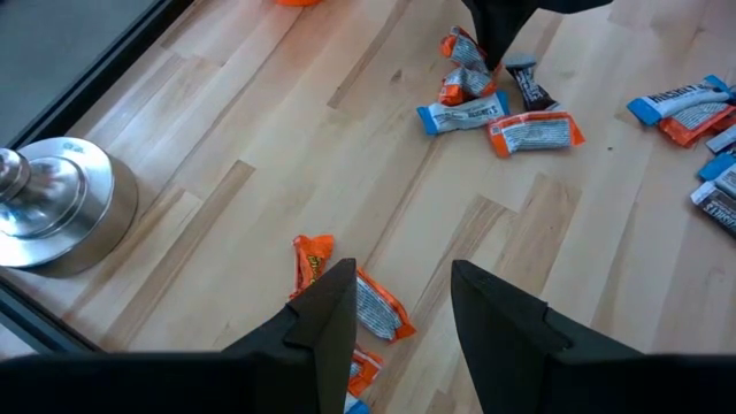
> How far is the spot at pixel 192,120 from me, looking through this camera? Answer in centimeters. Answer in JSON.
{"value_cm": 39.0}
> Give me the range from the camera to the spot at pixel 590,59. Answer in centimeters. Answer in JSON.
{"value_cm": 39.5}
> How far off is the spot at pixel 33,153 from whoever took this picture? Answer in centimeters. Answer in JSON.
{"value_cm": 34.0}
> Has the spot at pixel 380,380 got more than 12 cm of space between it and the camera? Answer in JSON.
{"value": true}
> i need the depth for the spot at pixel 293,117
Answer in centimeters. Answer in JSON.
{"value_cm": 38.5}
> Estimate how far from the lens the spot at pixel 25,278 is. Answer in centimeters. Answer in JSON.
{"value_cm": 33.6}
> Distance between the spot at pixel 192,120 and the spot at pixel 25,278 please
Answer in centimeters. Answer in JSON.
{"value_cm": 20.9}
> Need depth of the spot at pixel 427,115 from the camera. Answer in centimeters. Answer in JSON.
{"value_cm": 36.0}
